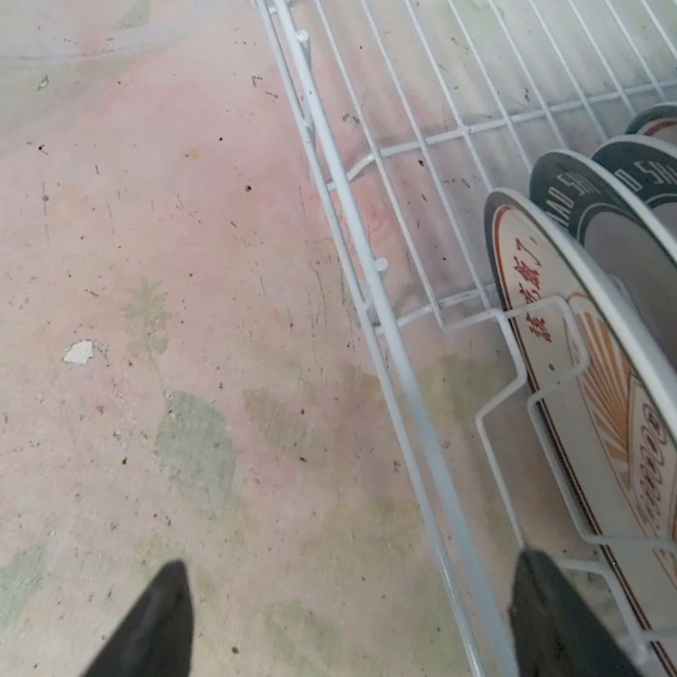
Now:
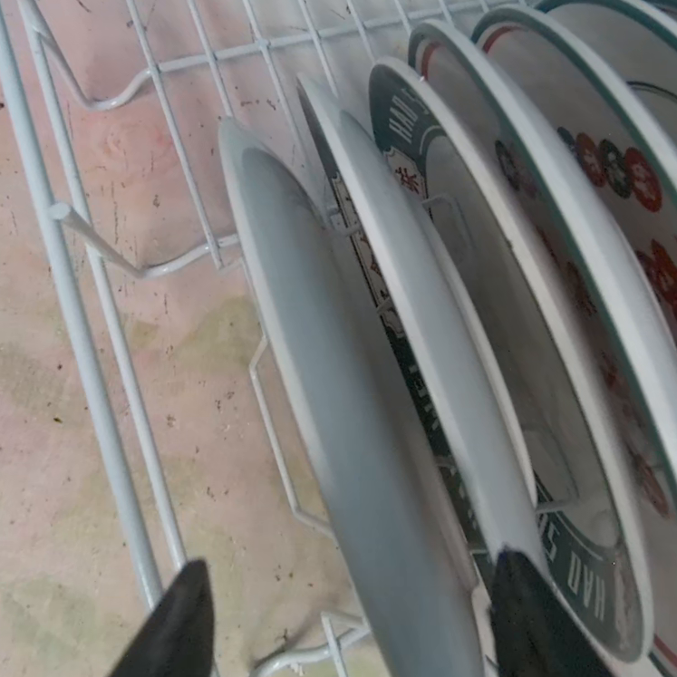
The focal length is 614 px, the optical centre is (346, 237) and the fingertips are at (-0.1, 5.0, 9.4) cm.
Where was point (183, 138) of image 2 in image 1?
[402, 212]
